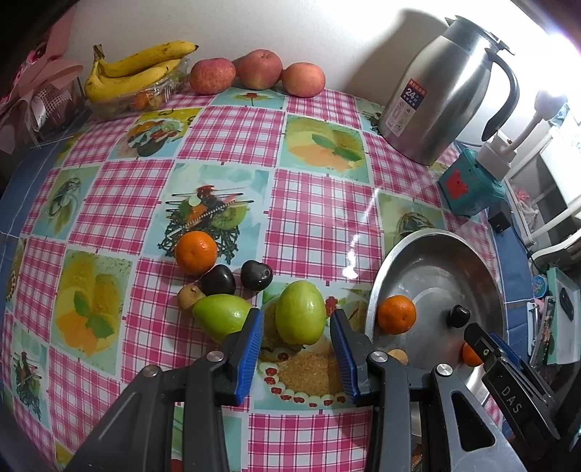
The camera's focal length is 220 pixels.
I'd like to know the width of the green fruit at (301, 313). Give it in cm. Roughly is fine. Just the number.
4
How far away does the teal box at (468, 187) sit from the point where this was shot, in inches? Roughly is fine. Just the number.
9
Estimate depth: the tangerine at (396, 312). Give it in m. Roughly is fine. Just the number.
0.17
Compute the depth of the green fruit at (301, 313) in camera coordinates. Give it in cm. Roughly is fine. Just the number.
15
